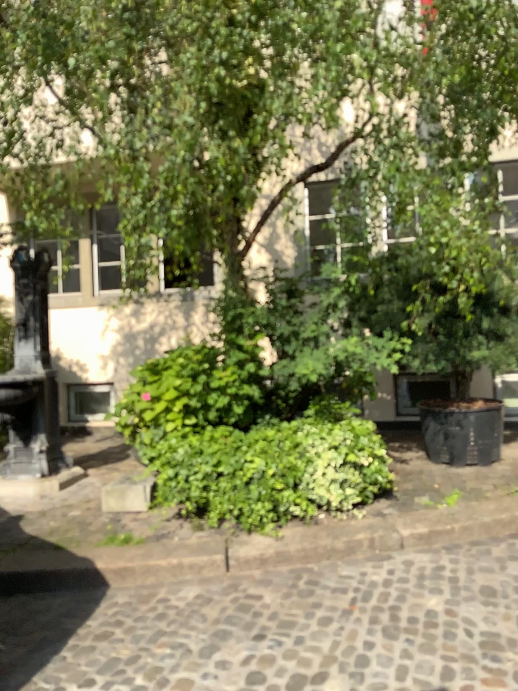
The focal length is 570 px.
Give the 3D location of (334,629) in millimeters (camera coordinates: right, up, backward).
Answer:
(345, -1322, -2619)

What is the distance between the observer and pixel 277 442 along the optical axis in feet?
12.7

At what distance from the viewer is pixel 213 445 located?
388cm

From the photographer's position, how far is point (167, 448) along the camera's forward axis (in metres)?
3.94

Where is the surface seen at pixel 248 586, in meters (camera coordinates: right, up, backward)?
(-0.07, -1.33, -3.11)

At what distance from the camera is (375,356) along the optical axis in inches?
175

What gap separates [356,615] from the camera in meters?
2.73

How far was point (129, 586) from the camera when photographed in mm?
3217

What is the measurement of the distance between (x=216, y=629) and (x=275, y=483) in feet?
3.71

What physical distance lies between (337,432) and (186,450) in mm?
1046

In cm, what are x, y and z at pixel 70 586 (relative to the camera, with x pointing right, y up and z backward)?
(-111, -142, -332)

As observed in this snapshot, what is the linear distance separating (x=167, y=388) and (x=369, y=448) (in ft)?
5.05

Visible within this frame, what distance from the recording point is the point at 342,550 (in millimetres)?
3498

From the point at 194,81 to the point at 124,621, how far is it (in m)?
2.85

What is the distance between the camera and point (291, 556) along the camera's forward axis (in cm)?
346

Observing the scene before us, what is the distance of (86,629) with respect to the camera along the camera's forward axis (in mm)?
2766
